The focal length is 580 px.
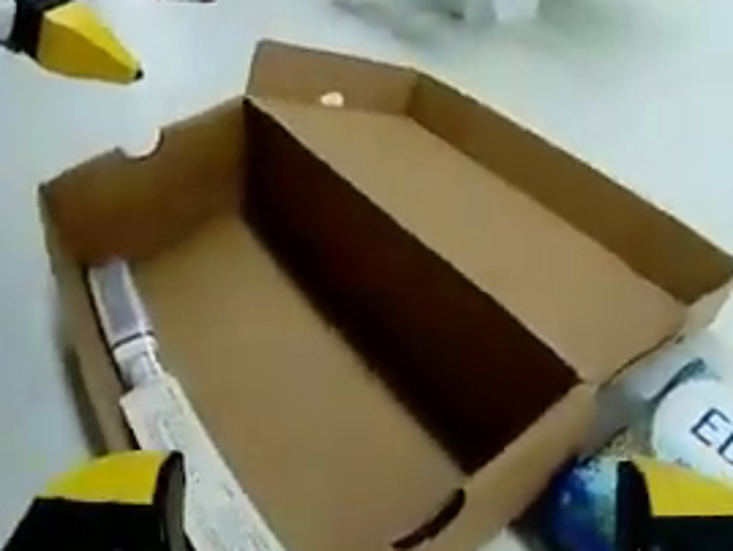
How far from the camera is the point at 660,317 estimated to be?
0.904 ft

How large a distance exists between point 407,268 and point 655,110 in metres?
0.372

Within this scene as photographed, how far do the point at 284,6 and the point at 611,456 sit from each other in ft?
2.464

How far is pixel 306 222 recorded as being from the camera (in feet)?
1.135

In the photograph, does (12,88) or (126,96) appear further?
(12,88)

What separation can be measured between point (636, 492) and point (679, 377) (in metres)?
0.156

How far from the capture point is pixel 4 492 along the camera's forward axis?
264mm

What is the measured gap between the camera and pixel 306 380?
31.0 centimetres

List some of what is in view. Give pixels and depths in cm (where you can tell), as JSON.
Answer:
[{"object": "white paper strip", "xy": [197, 486]}, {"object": "open brown cardboard shoe box", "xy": [377, 309], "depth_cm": 30.9}]

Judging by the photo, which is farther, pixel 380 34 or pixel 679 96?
pixel 380 34

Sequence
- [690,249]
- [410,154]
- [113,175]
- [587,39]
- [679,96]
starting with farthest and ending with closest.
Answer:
[587,39] > [679,96] > [410,154] > [113,175] > [690,249]

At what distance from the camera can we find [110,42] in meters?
0.211

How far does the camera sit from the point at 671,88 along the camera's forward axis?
0.520 metres

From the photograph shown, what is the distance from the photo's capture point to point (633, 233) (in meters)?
0.314

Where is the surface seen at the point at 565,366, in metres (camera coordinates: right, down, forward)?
(0.073, 0.036, 0.204)

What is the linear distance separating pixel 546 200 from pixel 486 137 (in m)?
0.070

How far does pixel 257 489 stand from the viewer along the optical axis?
265 millimetres

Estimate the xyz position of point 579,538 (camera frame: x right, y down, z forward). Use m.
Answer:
(0.084, 0.110, 0.207)
